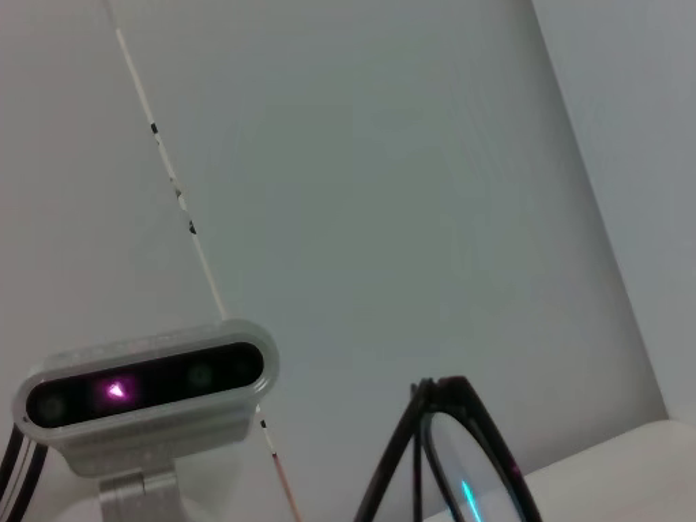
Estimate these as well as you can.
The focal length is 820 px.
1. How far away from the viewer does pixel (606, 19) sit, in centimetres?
69.2
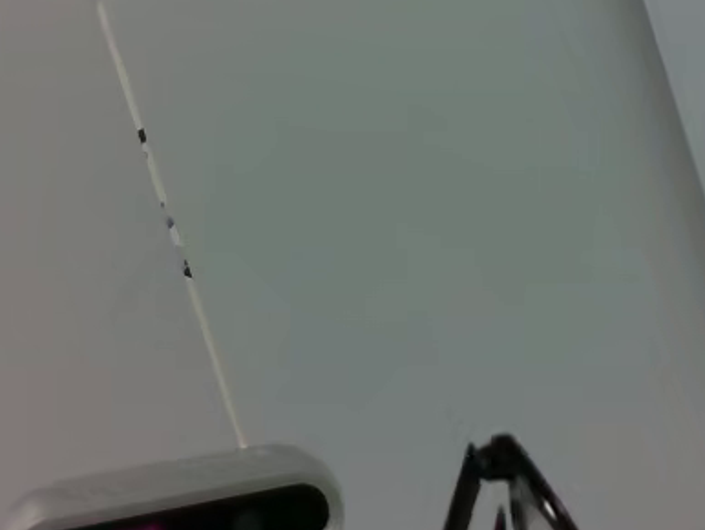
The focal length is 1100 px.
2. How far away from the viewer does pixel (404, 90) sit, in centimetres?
75.0
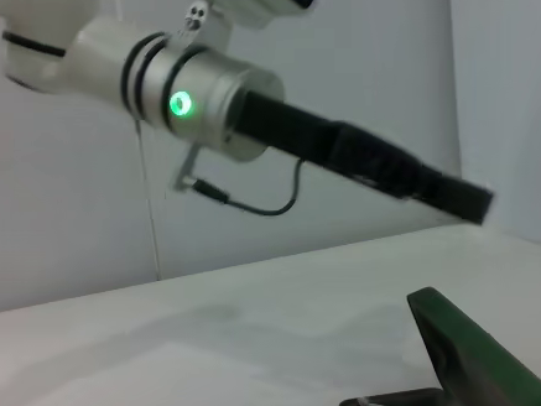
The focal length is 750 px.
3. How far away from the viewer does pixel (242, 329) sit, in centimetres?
65.7
